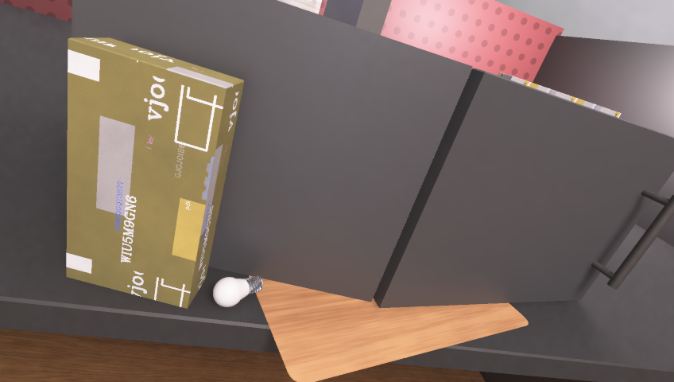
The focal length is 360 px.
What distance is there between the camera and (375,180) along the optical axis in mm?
302

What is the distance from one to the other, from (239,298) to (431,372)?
128.5 centimetres

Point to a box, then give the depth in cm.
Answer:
(145, 167), 23.7 cm

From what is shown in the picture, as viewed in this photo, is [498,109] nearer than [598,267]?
Yes

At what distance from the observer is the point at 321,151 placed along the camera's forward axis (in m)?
0.29

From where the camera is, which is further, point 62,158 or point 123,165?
point 62,158

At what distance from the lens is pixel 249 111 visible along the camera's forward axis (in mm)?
275

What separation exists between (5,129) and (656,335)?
2.805 ft

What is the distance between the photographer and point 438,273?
1.156 ft

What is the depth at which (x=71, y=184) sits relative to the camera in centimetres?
24.4

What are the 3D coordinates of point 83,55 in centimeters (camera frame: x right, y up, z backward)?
(-14.7, 7.9, -21.1)

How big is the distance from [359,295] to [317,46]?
0.745 ft

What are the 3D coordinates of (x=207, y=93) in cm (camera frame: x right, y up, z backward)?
(-7.7, 5.8, -21.6)

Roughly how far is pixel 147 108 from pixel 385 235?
0.690ft

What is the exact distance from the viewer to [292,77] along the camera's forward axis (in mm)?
266

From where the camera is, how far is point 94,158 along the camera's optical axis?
236 millimetres

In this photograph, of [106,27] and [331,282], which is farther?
[331,282]

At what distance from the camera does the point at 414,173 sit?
0.30 meters

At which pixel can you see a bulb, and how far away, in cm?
(235, 290), 28.7 cm
